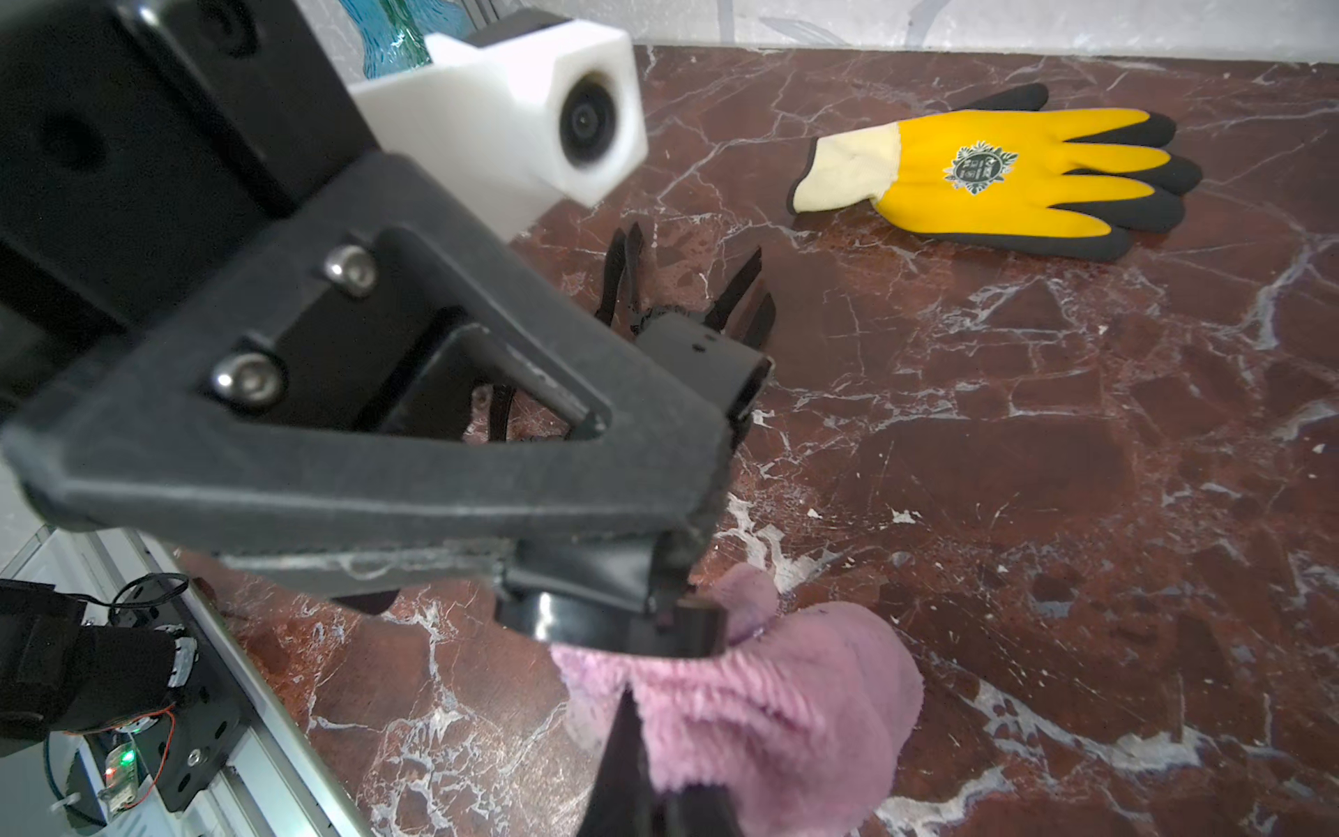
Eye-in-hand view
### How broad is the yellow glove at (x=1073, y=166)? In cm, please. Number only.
9.8

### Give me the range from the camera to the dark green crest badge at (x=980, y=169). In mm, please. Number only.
332

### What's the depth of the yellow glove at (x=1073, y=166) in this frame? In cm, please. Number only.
31.4

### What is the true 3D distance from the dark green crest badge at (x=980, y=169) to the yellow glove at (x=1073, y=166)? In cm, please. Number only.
5.4

